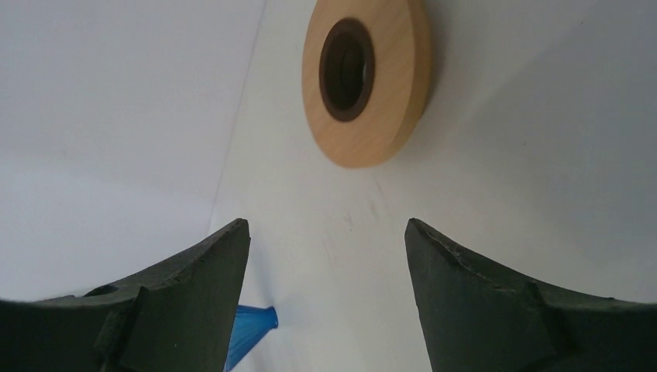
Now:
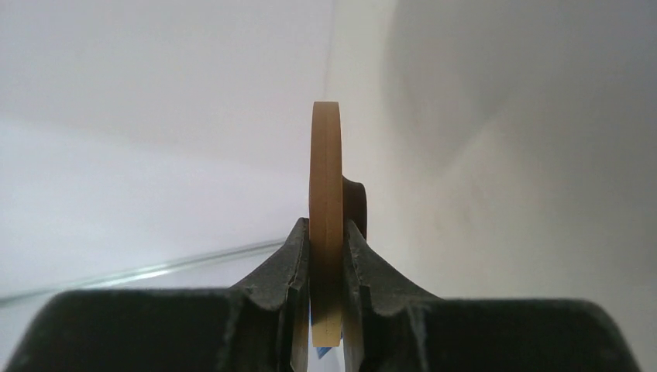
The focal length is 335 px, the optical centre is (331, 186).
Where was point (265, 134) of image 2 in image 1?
[170, 150]
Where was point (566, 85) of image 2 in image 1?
[441, 108]
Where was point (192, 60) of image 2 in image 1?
[105, 65]
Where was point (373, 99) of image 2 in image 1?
[293, 120]
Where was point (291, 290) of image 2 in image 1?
on the gripper
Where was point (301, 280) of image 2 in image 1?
on the gripper
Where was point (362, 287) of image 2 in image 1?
on the gripper
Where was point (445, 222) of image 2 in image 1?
[358, 214]
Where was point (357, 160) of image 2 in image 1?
[271, 175]
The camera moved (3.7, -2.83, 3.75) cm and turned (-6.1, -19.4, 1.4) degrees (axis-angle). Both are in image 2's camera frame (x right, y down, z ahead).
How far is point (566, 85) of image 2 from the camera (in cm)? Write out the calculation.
Same point in image 1: (441, 108)
Lens distortion: small
Without the rotation = (441, 108) rotated by (6.1, 19.4, -1.4) degrees = (593, 44)
Parallax in y = 44 - 85 = -41 px
Pixels from centre = 44 - 186 = -142 px
Depth = (focal length * move down - pixels from centre * move ahead) / parallax = (335 * (-2.83) - (-142) * 3.75) / (-41) = (-948.05 - (-532.5)) / (-41) = -415.55 / (-41) = 10.1 cm
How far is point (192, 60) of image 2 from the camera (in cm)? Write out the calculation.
Same point in image 1: (105, 65)
Lens distortion: small
Without the rotation = (105, 65) rotated by (6.1, 19.4, -1.4) degrees = (235, 48)
Parallax in x = 235 - 192 = 43 px
Pixels from centre = 235 - 331 = -96 px
Depth = (focal length * move right - pixels from centre * move ahead) / parallax = (335 * 3.7 - (-96) * 3.75) / 43 = (1239.5 - (-360)) / 43 = 1599.5 / 43 = 37.2 cm
